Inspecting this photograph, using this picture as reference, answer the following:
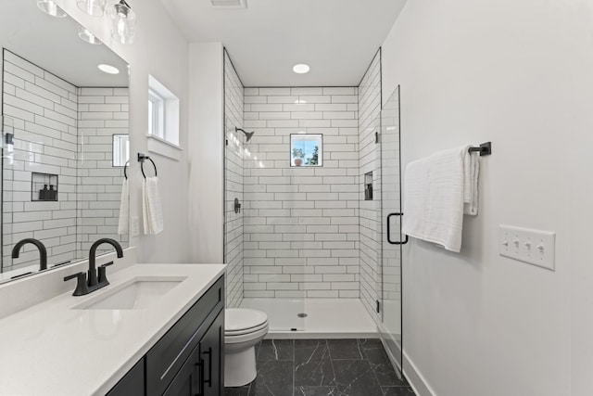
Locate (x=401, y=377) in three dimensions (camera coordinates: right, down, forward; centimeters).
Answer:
(72, 123, 205)

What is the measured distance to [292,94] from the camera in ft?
11.8

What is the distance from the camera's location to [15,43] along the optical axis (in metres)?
1.02

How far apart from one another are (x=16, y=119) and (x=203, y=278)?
93 cm

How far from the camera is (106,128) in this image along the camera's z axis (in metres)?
1.47

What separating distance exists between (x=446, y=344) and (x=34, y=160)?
2.02 meters

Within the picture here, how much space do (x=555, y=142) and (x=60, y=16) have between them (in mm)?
1865

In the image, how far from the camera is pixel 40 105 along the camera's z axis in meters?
1.10

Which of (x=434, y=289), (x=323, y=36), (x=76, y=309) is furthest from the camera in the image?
(x=323, y=36)

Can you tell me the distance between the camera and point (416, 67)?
192 cm

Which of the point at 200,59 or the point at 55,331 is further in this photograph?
the point at 200,59

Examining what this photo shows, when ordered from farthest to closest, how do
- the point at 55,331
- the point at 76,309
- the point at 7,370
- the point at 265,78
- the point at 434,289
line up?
the point at 265,78 > the point at 434,289 > the point at 76,309 > the point at 55,331 > the point at 7,370

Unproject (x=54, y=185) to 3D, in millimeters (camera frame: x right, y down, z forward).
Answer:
(-952, -51, 1175)

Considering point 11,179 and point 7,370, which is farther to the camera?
point 11,179

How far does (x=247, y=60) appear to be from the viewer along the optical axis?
293cm

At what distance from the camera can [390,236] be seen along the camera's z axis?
2.23m

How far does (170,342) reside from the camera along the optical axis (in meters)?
0.98

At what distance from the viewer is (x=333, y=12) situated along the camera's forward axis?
86.4 inches

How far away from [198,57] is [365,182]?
6.79ft

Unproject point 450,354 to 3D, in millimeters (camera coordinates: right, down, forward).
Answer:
(786, 798, 1523)

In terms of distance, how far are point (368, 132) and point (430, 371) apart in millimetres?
2166

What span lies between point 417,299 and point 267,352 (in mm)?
1308

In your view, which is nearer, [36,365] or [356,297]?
[36,365]
